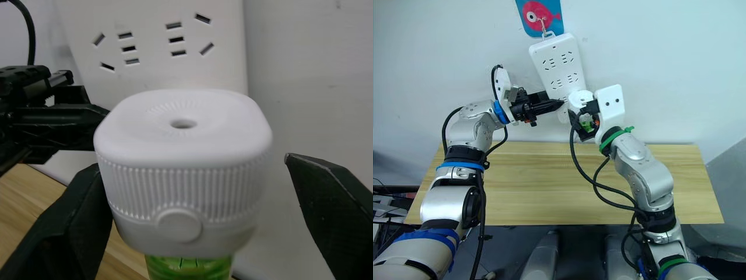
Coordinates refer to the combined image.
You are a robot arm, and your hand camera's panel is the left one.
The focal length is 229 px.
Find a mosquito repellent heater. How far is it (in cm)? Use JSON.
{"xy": [183, 157], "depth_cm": 6.0}
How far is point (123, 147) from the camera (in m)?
0.062
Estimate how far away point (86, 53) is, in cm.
11.1
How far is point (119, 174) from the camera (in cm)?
6.3
